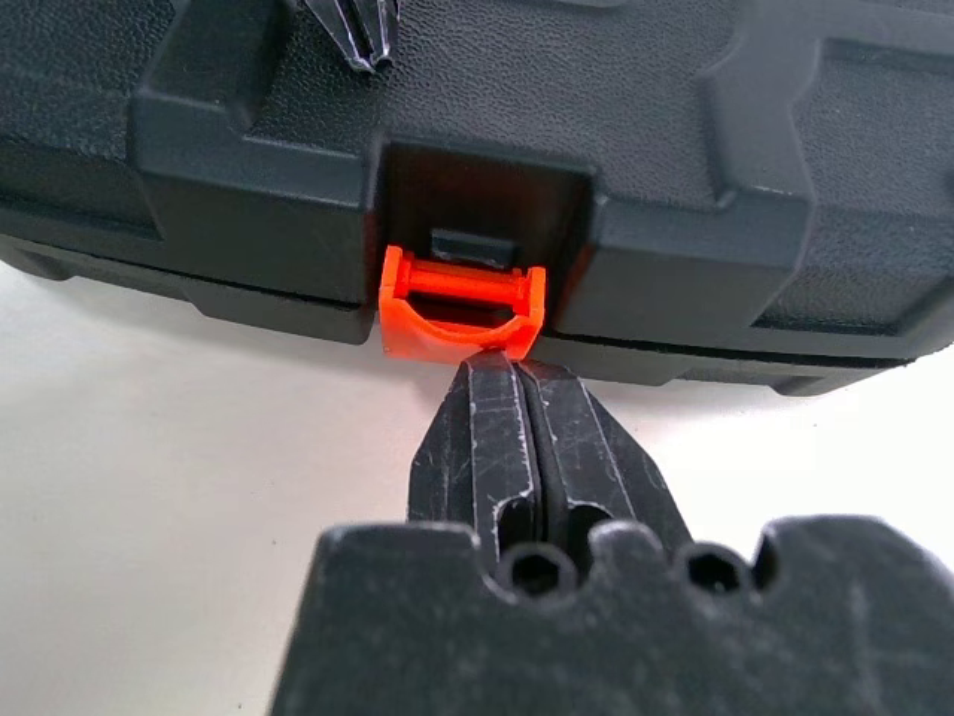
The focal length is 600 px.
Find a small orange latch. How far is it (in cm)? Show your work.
Pixel: (415, 336)
Edges: (378, 299), (542, 323)
Size in pixels = sqrt((542 - 378)^2 + (323 - 299)^2) = 166 px
Real size: about 2.6 cm
Depth = focal length * real size / size in pixels = 600 * 2.6 / 166 = 9.4 cm
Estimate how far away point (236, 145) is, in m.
0.08
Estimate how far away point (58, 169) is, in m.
0.09
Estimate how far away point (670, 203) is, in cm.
8.5
